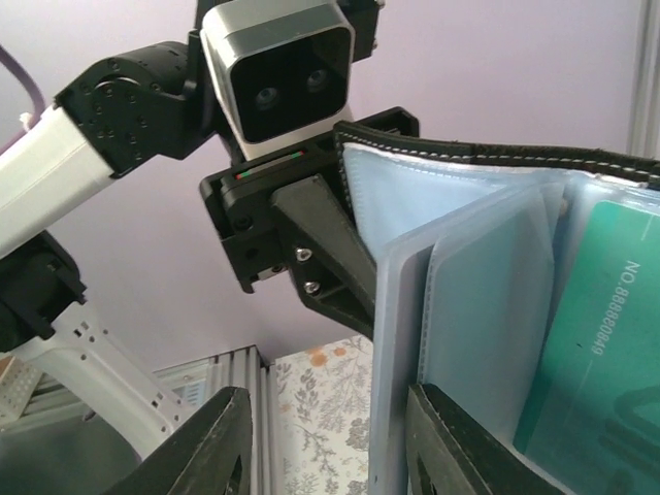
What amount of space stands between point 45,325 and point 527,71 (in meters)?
0.69

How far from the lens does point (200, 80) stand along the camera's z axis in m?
0.24

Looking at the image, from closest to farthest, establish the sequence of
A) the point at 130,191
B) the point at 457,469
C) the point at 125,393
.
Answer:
the point at 457,469, the point at 125,393, the point at 130,191

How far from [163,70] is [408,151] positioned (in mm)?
176

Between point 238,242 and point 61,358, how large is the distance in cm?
30.4

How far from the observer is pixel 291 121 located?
0.524 ft

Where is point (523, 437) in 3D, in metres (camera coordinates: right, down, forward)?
(0.057, 0.056, 0.130)

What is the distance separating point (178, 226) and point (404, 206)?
616 mm

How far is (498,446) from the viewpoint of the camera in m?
0.07

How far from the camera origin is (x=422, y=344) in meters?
0.09

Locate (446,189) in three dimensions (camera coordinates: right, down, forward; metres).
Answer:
(0.031, -0.016, 0.118)

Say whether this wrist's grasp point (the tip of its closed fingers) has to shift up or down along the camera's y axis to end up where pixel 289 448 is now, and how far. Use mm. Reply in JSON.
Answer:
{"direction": "down", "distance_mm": 248}

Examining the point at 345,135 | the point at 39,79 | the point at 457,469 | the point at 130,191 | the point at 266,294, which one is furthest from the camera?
the point at 266,294

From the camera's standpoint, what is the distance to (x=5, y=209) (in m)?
0.31

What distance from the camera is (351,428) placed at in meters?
0.62

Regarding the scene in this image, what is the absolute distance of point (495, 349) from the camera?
112 mm

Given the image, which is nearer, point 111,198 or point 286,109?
point 286,109

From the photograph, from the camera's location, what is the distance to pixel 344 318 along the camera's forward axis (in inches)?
7.14

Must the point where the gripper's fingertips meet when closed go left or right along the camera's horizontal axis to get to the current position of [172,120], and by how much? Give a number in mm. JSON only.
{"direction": "left", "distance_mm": 87}

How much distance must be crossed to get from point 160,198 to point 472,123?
491mm

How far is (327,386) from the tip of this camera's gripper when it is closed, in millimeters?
633

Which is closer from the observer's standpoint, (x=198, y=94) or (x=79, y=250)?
(x=198, y=94)

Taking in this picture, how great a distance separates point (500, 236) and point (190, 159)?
1.998ft

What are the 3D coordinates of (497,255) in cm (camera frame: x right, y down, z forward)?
(3.8, 0.2, 10.0)

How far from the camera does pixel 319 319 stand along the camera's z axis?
812mm

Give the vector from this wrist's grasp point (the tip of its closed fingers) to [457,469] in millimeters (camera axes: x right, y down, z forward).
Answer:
(17, -3, -32)
